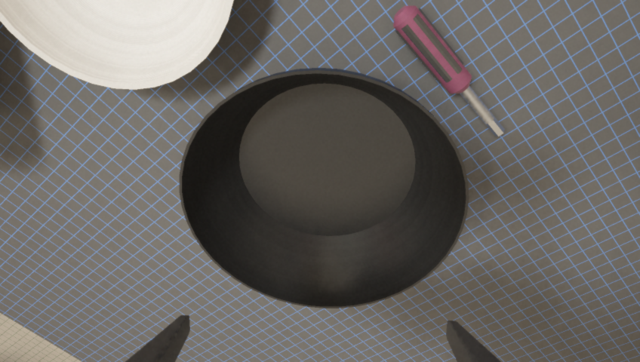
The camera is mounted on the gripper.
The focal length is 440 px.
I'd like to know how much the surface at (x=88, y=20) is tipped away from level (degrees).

~38 degrees.

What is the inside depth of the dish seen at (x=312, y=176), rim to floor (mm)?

~40 mm.

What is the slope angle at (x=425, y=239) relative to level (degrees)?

~66 degrees.

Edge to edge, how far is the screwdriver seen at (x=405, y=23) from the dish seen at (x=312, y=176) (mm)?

~19 mm.

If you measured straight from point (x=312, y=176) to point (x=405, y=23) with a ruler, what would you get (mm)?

~97 mm.

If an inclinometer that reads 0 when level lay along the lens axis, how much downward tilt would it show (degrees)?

~57 degrees.

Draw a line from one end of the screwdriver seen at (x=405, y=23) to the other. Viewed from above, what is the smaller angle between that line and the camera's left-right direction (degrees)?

~46 degrees.

